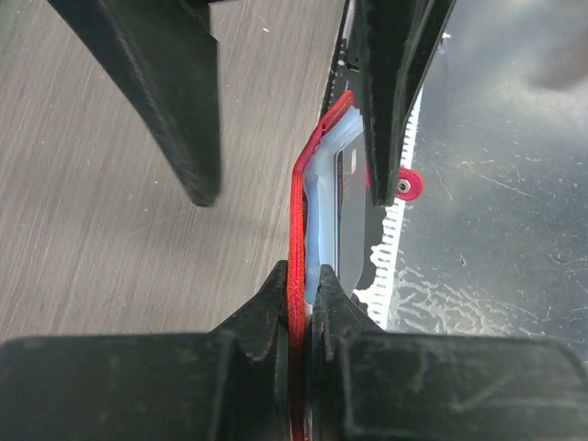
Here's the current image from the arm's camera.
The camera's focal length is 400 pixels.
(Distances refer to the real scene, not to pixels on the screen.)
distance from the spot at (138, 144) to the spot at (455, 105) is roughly 44 cm
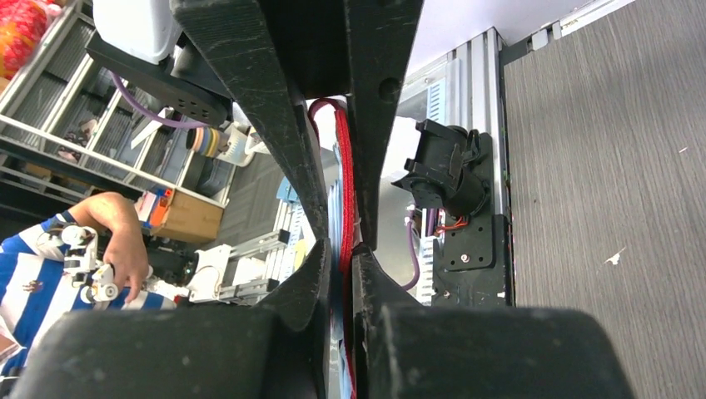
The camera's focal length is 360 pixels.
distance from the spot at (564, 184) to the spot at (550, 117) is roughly 10 cm
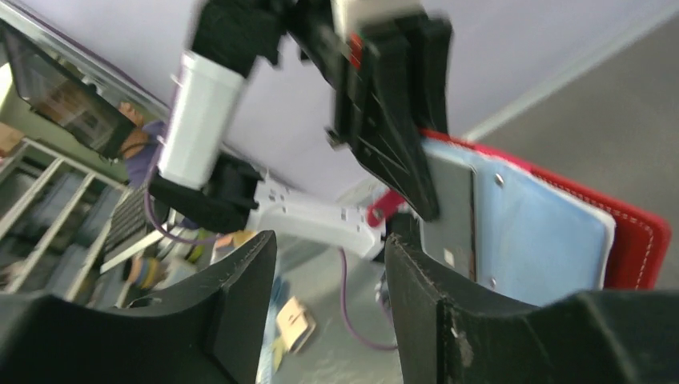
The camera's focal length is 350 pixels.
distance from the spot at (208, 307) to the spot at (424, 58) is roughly 20 cm
